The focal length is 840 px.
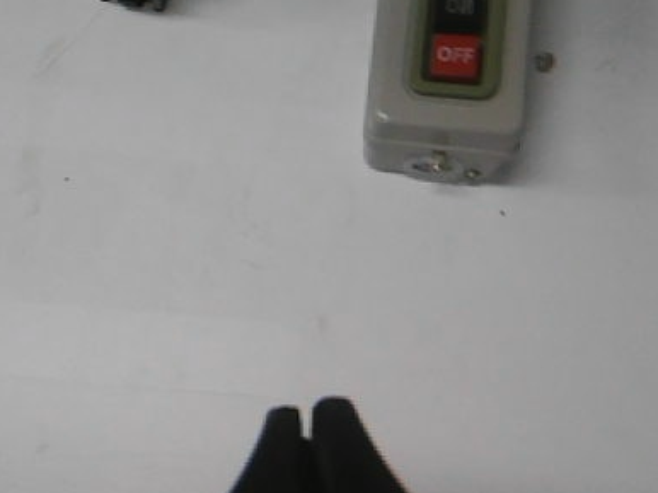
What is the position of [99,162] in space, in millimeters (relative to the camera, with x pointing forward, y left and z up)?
(350, 96, 35)

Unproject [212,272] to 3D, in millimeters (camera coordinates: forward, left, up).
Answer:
(339, 47, -10)

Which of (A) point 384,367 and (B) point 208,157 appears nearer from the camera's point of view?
(A) point 384,367

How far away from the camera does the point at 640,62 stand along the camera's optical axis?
376 millimetres

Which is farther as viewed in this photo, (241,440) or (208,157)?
(208,157)

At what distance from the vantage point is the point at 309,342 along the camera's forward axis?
33.3cm

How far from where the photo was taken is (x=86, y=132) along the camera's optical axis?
1.159 feet

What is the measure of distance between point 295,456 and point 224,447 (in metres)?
0.232

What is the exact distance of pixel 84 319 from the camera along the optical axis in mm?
330

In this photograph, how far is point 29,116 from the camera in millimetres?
354

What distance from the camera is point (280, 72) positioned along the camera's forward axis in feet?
1.202

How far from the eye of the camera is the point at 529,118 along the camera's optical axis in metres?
0.365

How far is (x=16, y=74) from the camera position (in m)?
0.359

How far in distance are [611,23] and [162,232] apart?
0.721 ft

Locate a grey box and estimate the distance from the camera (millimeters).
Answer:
[449,38], 315 millimeters

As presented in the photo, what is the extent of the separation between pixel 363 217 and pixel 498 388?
3.41 inches

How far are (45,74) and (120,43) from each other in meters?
0.035

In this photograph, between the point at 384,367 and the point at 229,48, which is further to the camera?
the point at 229,48
